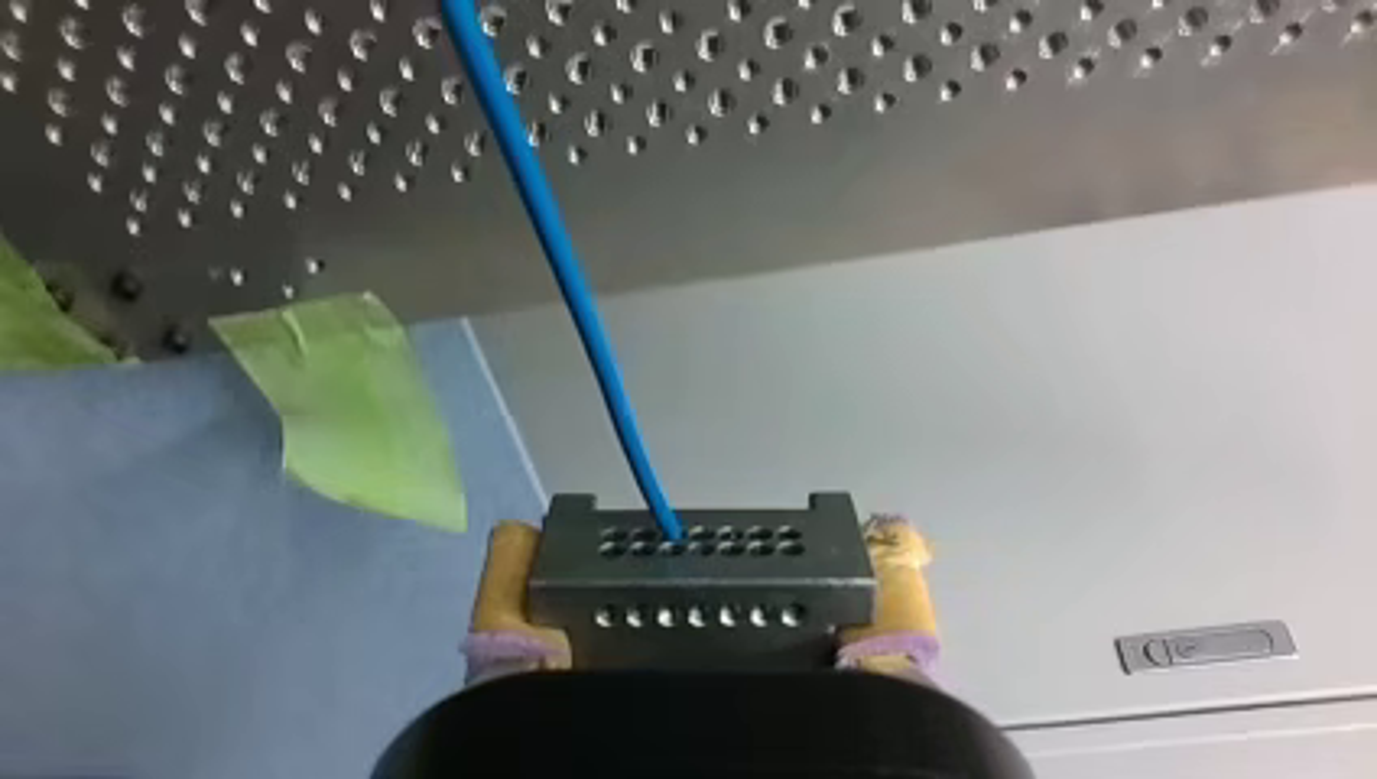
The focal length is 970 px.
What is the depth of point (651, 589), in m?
0.113
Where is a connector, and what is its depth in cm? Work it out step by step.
Position in the image: (699, 576)
Edge pixels: (527, 581), (871, 581)
Size in the image = 871 − 527 = 344 px
True size ≈ 4.0 cm
Depth = focal length × true size ÷ size in the image = 970 × 4.0 ÷ 344 = 11.3 cm
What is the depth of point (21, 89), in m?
0.299
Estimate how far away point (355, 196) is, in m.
0.335
